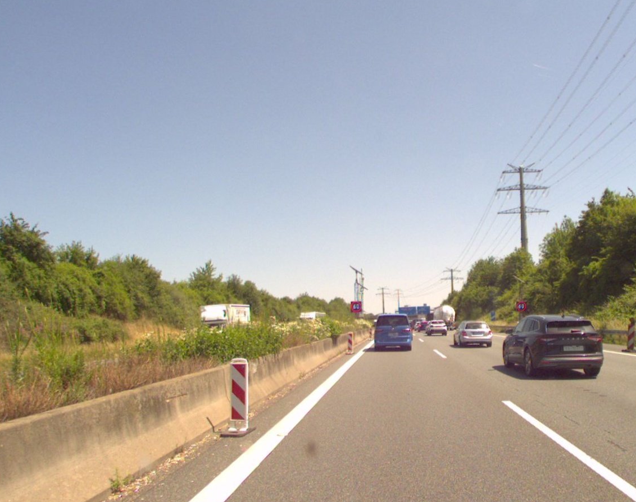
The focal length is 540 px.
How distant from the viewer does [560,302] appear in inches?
2117

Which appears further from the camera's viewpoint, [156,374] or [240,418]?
[240,418]

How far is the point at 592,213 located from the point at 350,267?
25827 mm

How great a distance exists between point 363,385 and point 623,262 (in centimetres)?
3894

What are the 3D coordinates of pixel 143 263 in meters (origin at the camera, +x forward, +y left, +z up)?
(66.55, 19.40, -1.76)

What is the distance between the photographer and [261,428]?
303 inches

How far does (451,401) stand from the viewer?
9641 mm

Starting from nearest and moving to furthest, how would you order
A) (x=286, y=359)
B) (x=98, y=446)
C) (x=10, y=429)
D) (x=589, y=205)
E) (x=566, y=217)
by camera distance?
(x=10, y=429) < (x=98, y=446) < (x=286, y=359) < (x=589, y=205) < (x=566, y=217)

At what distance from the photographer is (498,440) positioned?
20.8ft

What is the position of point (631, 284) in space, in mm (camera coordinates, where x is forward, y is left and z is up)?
(44688, -27761, -2795)

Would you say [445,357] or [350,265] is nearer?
[445,357]

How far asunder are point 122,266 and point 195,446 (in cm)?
5929

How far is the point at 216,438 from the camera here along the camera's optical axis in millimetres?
7154

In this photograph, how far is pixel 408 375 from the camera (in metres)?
14.4

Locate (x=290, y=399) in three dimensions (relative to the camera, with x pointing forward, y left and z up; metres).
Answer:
(10.56, 0.48, -2.87)

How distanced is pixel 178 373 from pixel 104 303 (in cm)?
5159

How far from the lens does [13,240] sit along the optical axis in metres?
46.3

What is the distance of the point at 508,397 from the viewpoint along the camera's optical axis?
972 centimetres

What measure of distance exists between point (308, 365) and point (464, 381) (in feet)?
17.9

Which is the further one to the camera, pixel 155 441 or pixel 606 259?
pixel 606 259

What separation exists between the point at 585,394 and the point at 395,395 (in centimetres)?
377

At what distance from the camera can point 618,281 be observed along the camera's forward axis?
44671 millimetres

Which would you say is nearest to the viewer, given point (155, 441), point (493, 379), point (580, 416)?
point (155, 441)
